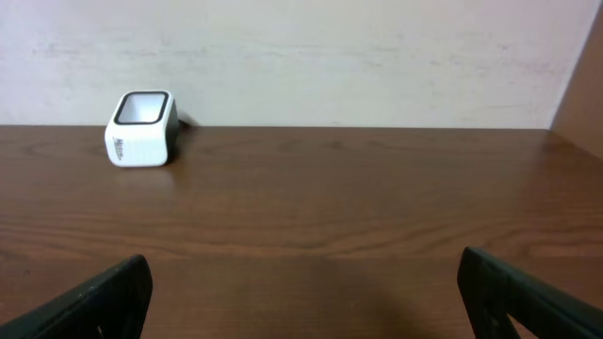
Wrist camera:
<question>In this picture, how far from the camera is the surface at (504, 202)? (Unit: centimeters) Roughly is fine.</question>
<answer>39</answer>
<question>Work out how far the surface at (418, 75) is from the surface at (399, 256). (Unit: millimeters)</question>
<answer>366</answer>
